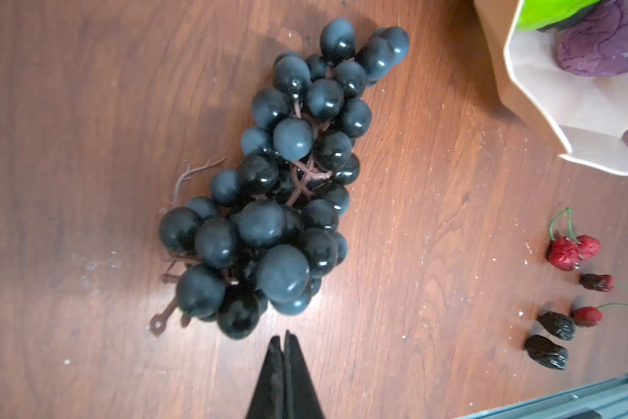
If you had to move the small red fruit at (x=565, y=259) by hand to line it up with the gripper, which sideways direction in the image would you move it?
left
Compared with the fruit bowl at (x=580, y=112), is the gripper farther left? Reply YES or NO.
YES
